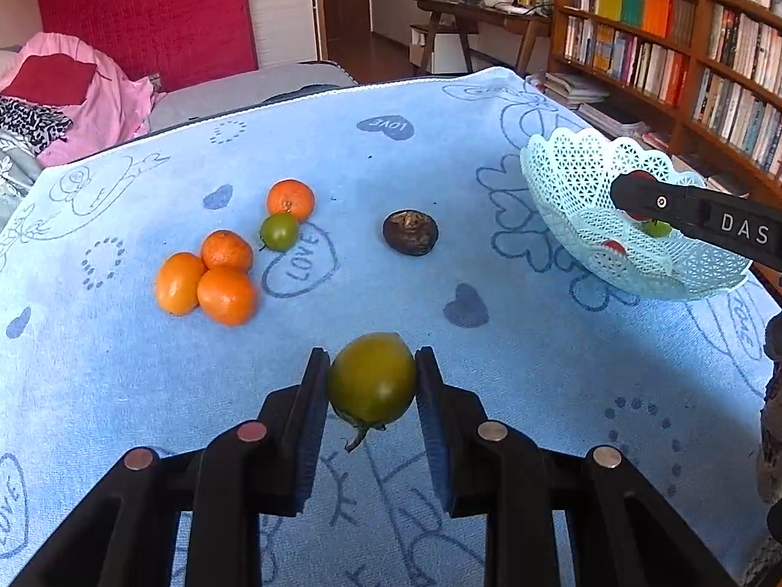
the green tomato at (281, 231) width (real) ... 1.2 inches.
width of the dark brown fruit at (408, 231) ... 1.6 inches.
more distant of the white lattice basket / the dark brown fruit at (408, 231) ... The white lattice basket.
